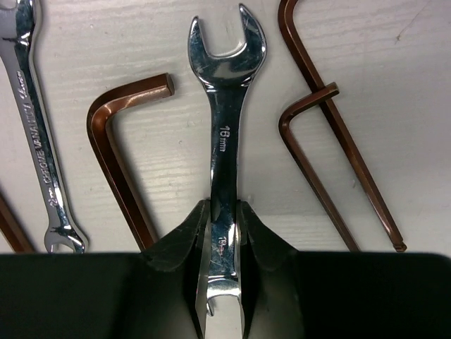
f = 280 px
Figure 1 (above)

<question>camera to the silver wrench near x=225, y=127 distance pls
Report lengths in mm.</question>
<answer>128</answer>
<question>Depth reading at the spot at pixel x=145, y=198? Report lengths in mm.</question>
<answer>148</answer>
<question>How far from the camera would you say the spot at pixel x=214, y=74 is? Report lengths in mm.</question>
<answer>120</answer>
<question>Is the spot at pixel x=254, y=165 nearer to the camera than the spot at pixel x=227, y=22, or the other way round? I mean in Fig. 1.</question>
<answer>spot at pixel x=227, y=22</answer>
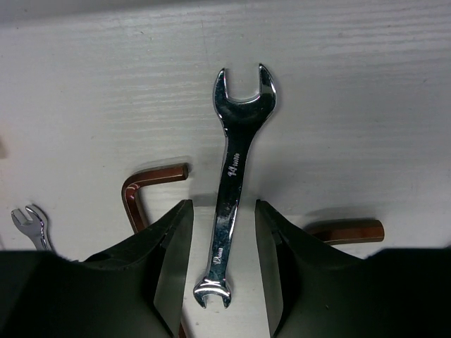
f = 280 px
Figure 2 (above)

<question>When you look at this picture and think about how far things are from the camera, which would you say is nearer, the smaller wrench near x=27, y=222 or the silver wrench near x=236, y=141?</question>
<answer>silver wrench</answer>
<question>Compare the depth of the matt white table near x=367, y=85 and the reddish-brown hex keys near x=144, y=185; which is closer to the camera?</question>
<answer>matt white table</answer>
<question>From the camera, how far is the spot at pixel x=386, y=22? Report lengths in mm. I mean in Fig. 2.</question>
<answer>108</answer>
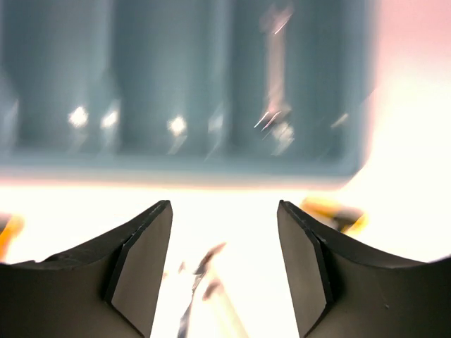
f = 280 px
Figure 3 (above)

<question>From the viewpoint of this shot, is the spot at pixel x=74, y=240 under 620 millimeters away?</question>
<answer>Yes</answer>
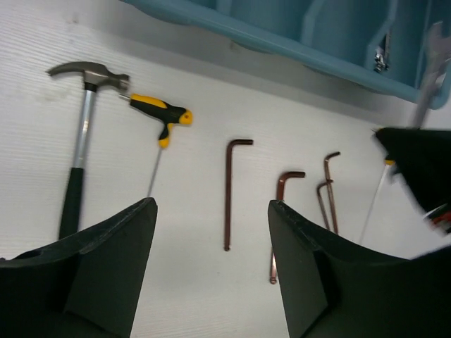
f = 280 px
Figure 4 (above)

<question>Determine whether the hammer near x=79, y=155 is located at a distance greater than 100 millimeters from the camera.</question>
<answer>Yes</answer>
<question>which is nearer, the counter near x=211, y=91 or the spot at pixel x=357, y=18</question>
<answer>counter near x=211, y=91</answer>
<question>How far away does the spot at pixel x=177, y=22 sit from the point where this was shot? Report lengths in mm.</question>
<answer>328</answer>
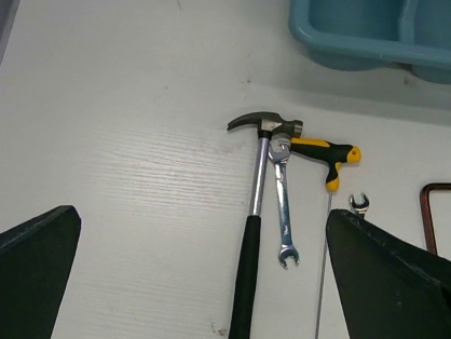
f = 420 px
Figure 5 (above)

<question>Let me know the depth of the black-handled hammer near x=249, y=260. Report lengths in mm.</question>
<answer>416</answer>
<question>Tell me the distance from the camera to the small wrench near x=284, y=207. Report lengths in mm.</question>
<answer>443</answer>
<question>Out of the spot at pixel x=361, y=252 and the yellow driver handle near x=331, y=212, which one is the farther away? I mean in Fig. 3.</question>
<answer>yellow driver handle near x=331, y=212</answer>
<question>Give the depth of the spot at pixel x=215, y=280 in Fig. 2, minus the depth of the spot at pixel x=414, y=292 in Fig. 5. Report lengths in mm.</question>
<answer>85</answer>
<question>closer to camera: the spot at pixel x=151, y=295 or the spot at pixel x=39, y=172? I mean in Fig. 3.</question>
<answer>spot at pixel x=151, y=295</answer>
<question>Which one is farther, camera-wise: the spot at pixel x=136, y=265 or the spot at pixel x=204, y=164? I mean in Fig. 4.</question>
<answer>spot at pixel x=204, y=164</answer>
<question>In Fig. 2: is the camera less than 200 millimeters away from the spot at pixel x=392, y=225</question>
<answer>Yes</answer>
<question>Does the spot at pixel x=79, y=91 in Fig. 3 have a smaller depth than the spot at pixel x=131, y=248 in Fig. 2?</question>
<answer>No</answer>
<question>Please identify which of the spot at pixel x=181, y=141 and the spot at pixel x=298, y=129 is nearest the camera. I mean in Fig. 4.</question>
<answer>spot at pixel x=181, y=141</answer>
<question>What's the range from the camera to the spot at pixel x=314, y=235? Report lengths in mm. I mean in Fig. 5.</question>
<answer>438</answer>
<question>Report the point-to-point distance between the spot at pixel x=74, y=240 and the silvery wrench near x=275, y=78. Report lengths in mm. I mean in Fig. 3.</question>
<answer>325</answer>
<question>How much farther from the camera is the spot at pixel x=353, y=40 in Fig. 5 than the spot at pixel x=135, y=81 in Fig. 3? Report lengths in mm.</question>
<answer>65</answer>
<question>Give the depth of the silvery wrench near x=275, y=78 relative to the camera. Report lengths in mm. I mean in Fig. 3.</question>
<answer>329</answer>
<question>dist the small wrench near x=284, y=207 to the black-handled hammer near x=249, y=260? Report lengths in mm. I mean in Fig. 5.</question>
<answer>69</answer>
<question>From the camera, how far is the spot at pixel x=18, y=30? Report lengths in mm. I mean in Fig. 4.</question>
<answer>278</answer>
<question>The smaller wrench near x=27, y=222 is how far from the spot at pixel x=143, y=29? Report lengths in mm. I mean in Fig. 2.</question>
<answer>139</answer>
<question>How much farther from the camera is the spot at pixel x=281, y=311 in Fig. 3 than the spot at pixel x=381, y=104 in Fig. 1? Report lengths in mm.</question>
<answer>215</answer>
